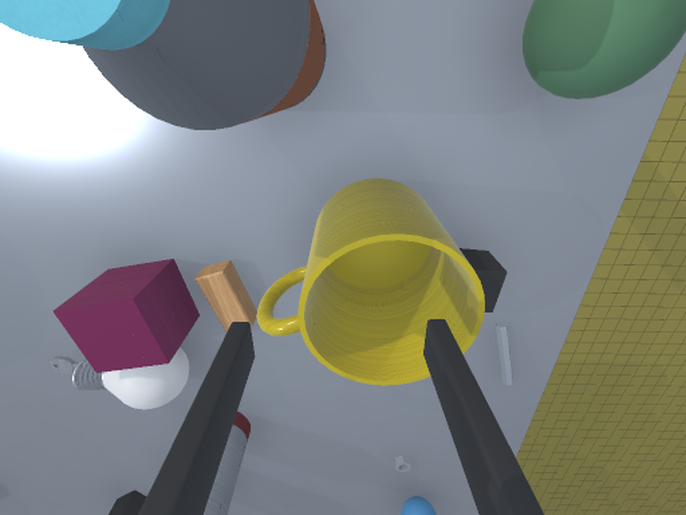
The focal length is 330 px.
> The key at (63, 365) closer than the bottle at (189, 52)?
No.
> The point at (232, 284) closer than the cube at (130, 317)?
No.
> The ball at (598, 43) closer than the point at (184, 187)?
Yes.
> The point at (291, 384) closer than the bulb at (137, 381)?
No.
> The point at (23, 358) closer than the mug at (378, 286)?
No.
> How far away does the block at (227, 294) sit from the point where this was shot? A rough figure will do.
0.25 meters.
